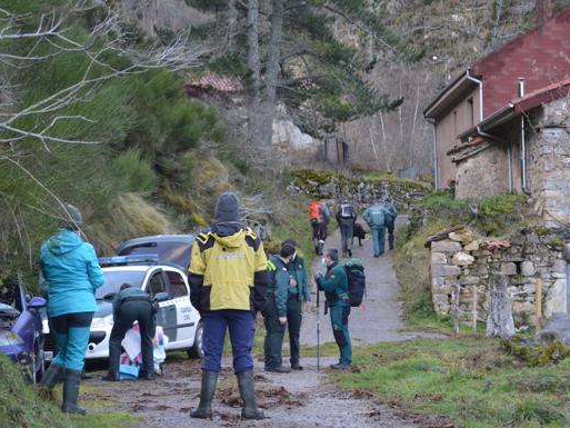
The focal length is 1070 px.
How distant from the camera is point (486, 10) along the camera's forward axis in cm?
5856

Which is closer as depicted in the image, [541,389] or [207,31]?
[541,389]

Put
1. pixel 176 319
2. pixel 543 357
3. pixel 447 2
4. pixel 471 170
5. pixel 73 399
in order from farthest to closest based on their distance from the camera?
pixel 447 2, pixel 471 170, pixel 176 319, pixel 543 357, pixel 73 399

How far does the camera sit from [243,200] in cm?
3049

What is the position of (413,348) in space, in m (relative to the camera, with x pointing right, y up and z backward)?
(2.10, -2.19, -17.45)

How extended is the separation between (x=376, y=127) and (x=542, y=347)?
46.1 meters

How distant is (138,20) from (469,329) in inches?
503

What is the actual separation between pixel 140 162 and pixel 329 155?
3155 cm

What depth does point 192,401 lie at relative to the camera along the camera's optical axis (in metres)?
11.1

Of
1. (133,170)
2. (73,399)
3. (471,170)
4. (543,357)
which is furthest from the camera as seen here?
(471,170)

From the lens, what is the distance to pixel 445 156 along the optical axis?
41.8m

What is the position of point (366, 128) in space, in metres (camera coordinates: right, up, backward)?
(4.39, 4.63, -58.05)

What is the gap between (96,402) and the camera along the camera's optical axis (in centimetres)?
1081

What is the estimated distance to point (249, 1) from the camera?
37.2 m

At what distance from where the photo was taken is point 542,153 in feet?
84.0

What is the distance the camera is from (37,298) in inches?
421

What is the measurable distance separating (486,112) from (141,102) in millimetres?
14216

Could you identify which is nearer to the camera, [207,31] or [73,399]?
[73,399]

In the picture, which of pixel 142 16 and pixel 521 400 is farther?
pixel 142 16

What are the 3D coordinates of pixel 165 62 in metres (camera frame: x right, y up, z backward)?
(-1.15, 1.45, -10.29)

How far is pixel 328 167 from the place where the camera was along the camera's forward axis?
166 feet

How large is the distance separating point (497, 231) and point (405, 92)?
34814 millimetres

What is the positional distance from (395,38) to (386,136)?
2220cm
